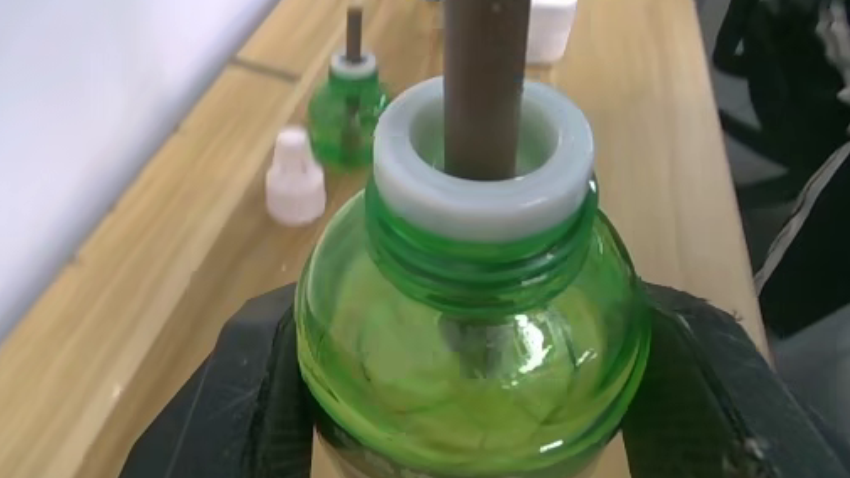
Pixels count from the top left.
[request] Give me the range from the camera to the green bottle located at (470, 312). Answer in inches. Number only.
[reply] 3
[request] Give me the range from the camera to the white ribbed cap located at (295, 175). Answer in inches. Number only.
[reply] 11
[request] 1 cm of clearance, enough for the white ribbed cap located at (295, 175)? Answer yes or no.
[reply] No
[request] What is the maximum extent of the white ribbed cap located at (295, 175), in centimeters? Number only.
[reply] 4
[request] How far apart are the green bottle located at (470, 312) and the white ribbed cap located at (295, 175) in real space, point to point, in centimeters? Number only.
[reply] 23
